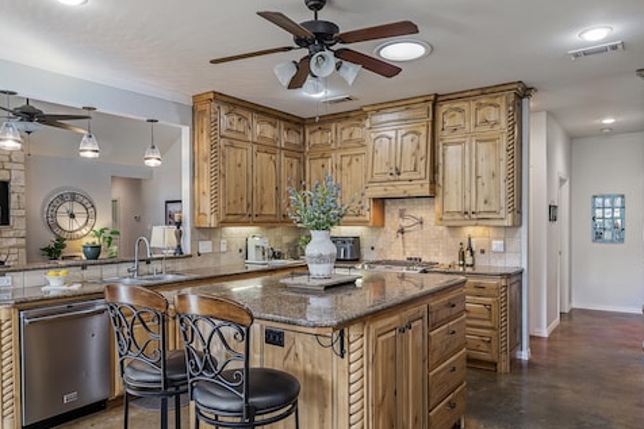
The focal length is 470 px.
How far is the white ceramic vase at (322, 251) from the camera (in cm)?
274.2
